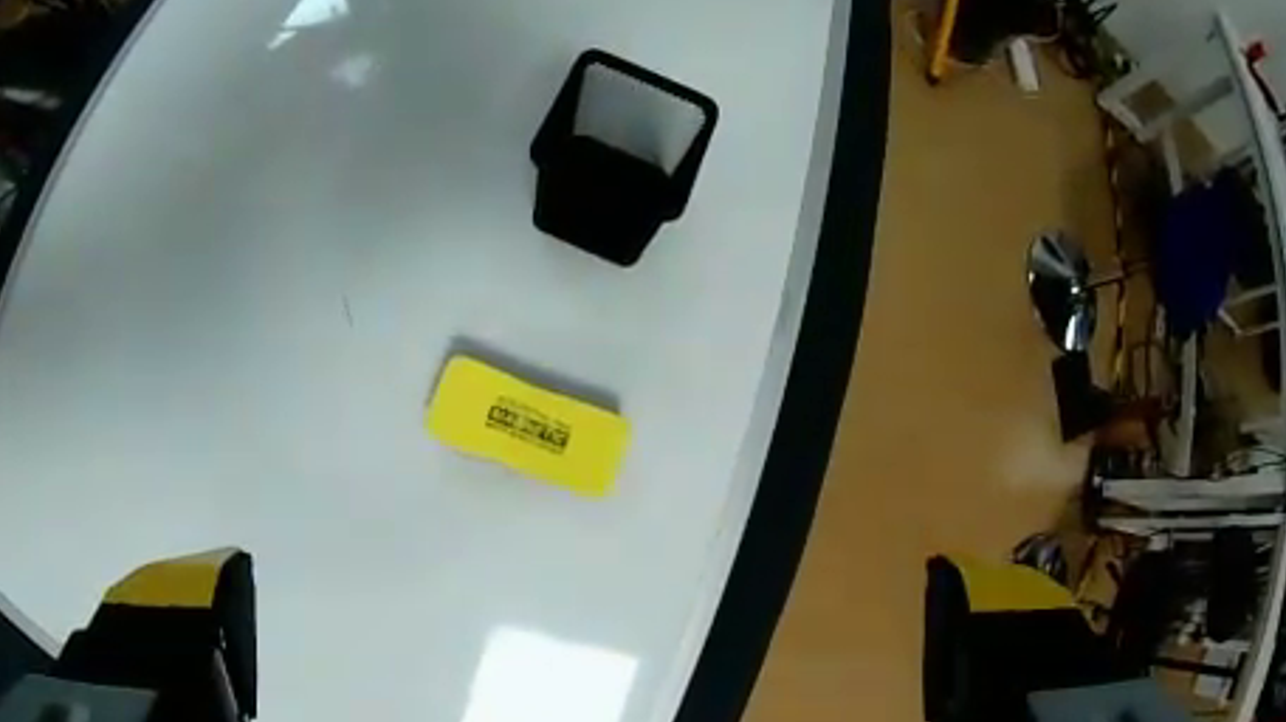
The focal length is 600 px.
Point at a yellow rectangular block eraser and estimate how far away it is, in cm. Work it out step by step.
Location: (565, 441)
Edges: (436, 393), (619, 462)
Apparent span = sqrt((619 - 436)^2 + (462 - 393)^2) = 196 px
Physical span ≈ 10.7 cm
Depth = focal length * physical span / apparent span = 600 * 10.7 / 196 = 32.8 cm
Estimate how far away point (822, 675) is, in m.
1.07
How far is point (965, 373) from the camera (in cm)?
126.6
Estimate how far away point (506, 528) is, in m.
0.33
